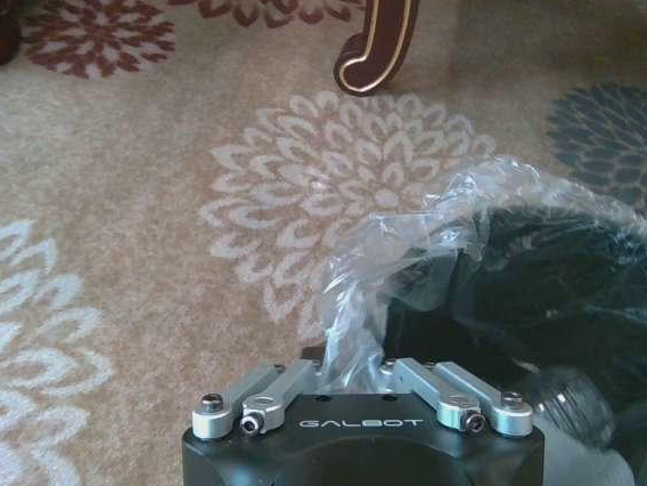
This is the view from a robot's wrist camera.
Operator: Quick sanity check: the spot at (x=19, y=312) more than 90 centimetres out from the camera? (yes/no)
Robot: No.
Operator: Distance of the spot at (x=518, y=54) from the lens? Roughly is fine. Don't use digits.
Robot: Seventy-nine centimetres.
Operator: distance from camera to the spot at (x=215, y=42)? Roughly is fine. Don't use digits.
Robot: Sixty-nine centimetres.
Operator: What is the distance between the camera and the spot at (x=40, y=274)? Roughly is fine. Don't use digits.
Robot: Forty-five centimetres.
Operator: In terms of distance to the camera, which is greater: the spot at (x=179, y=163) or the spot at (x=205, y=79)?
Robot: The spot at (x=205, y=79).
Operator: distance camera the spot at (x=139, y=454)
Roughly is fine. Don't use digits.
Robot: Thirty-seven centimetres.
